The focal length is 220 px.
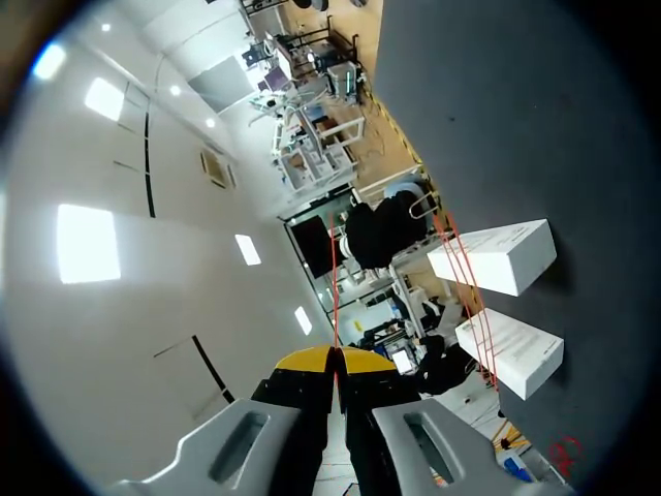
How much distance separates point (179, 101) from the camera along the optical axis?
2456 millimetres

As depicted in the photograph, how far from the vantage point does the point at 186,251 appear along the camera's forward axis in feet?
6.74

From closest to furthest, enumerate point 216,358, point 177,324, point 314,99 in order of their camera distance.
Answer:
point 177,324
point 216,358
point 314,99

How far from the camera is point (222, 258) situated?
2790 mm

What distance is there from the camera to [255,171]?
474.3cm

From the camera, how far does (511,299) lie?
34.5cm

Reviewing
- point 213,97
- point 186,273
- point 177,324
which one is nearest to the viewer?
point 177,324

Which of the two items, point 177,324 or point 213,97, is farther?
point 213,97

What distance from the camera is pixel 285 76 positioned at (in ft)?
5.33

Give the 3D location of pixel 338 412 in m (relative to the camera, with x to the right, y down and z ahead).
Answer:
(0.033, 2.795, 3.070)

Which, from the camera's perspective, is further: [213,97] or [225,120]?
[225,120]

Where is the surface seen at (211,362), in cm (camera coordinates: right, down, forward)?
(-121.0, 105.5, 166.1)

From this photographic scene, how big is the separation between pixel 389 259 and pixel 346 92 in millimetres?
1996

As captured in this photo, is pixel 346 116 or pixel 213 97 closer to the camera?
pixel 346 116

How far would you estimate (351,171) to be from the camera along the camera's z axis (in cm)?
469.7

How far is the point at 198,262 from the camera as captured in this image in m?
2.22

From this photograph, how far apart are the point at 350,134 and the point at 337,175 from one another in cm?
123.2

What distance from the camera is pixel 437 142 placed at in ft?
1.25

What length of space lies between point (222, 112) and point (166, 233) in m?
4.82

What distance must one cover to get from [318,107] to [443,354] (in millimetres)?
5314

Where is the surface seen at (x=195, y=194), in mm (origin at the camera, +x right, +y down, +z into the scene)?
(-2049, -849, 2616)

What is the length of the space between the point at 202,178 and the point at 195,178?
0.849ft

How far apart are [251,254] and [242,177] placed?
2.26 metres
